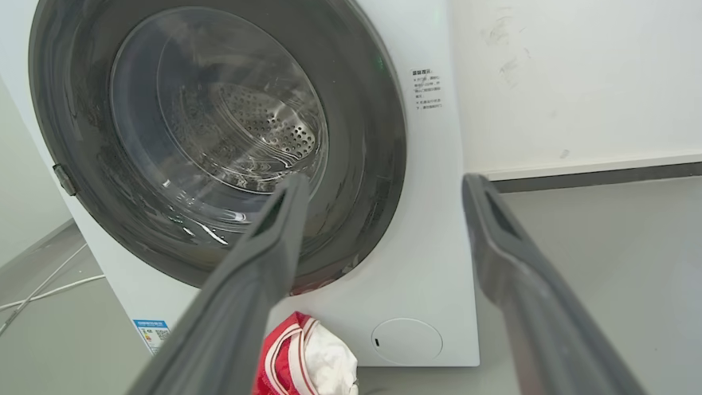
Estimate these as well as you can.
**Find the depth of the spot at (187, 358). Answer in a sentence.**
The spot at (187, 358) appears at a camera distance of 66mm.

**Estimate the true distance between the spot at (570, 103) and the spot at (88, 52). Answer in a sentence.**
The spot at (570, 103) and the spot at (88, 52) are 1009mm apart.

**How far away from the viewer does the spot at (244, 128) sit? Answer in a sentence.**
In camera coordinates, the spot at (244, 128) has a depth of 574mm.

